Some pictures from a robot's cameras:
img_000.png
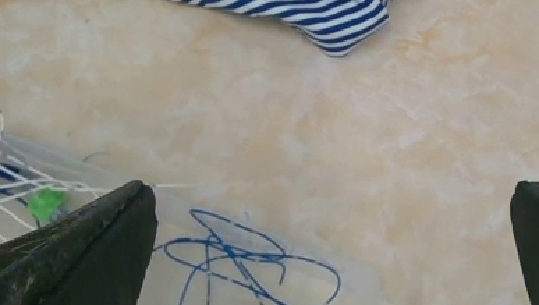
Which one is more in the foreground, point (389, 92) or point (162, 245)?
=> Point (162, 245)
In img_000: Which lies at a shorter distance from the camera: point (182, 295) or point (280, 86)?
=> Point (182, 295)
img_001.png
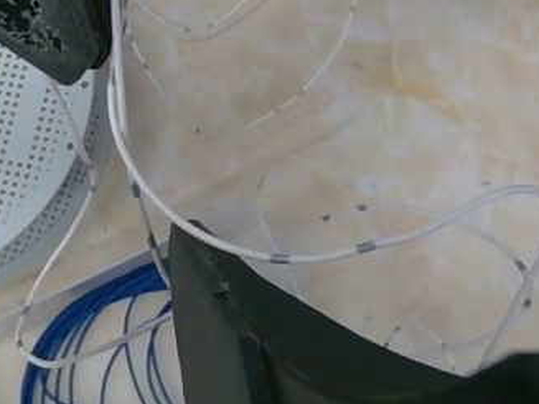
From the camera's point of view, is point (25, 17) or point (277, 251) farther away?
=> Point (277, 251)
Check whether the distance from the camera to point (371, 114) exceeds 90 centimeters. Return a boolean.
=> False
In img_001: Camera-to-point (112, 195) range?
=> 37.6 centimeters
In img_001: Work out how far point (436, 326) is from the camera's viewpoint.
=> 37.8 centimeters
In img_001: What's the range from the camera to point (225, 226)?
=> 37.8 centimeters
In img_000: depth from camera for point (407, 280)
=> 39.1 centimeters
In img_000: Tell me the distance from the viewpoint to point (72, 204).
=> 39.0 centimeters
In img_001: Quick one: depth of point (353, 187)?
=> 38.7 centimeters
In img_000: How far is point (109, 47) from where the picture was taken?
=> 44.6 centimeters
